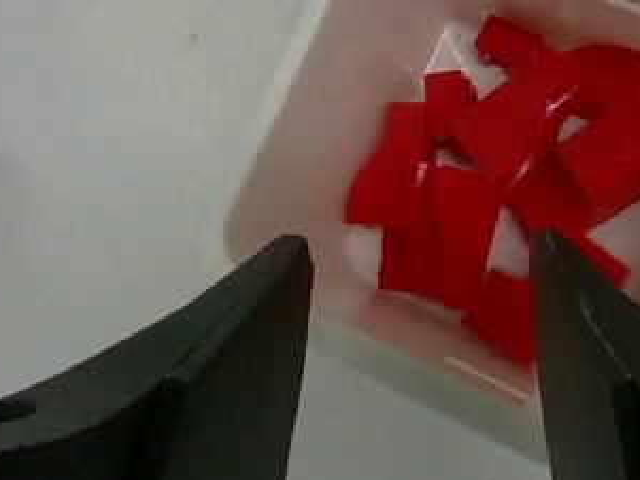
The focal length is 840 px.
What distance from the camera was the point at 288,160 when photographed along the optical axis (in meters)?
0.186

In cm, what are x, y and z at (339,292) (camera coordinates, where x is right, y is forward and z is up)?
(0.5, 20.3, -1.2)

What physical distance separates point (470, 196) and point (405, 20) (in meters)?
0.046

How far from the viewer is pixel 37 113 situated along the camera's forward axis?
0.889ft

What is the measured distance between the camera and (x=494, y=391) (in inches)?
6.58

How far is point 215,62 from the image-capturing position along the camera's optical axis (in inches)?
9.89

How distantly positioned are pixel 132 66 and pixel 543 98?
0.428 ft

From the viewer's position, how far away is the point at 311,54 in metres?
0.175

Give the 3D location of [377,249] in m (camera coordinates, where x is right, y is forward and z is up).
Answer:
(0.015, 0.223, -0.002)

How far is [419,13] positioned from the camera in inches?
8.13

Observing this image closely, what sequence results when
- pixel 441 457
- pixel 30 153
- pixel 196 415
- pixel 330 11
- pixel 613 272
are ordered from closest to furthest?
pixel 196 415 → pixel 330 11 → pixel 613 272 → pixel 441 457 → pixel 30 153

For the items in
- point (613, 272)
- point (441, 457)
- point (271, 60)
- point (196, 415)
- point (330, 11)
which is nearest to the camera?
point (196, 415)

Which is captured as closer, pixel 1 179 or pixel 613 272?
pixel 613 272

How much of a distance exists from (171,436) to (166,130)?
0.182 meters

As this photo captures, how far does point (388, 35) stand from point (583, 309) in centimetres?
11.4

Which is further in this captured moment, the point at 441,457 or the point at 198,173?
the point at 198,173

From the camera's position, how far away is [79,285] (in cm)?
26.1

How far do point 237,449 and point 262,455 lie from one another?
0.013m

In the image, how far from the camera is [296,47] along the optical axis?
17.4 centimetres

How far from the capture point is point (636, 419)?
70 millimetres

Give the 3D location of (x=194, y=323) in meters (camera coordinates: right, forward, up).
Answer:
(-0.015, 0.107, -0.010)

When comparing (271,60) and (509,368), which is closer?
(509,368)
